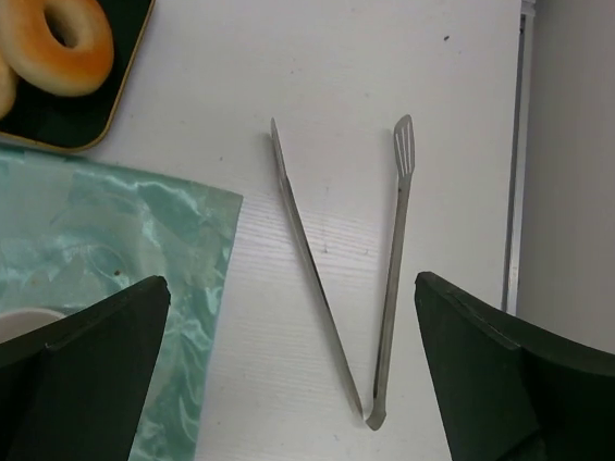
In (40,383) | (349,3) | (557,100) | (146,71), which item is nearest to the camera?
(40,383)

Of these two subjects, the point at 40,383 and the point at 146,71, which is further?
the point at 146,71

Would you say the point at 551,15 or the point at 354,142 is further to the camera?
the point at 551,15

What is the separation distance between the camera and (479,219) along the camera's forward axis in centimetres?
41.7

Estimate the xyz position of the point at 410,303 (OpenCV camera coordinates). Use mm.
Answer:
(94, 66, 390)

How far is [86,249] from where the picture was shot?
1.125ft

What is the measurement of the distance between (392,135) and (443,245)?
115 millimetres

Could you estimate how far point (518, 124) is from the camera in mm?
454

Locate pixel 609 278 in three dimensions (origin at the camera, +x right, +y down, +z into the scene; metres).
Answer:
(0.254, 0.041, 0.359)

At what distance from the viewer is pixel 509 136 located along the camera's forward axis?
1.444 ft

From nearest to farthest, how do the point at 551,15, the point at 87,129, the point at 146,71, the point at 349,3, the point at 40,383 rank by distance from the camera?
the point at 40,383
the point at 87,129
the point at 146,71
the point at 349,3
the point at 551,15

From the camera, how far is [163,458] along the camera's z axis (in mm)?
328

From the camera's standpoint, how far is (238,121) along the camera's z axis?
386mm

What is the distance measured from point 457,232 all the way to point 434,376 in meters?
0.304

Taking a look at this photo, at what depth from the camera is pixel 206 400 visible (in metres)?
0.343

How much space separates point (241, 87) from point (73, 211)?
7.04 inches

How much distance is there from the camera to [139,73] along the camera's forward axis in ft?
1.231

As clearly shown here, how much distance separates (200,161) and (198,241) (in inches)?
2.82

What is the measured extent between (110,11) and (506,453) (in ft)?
1.421

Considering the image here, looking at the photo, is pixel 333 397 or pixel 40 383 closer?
pixel 40 383

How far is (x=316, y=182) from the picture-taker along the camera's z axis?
0.391m

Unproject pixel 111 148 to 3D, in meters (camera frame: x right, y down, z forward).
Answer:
(-0.165, -0.069, 0.360)

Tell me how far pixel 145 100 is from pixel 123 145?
0.045m
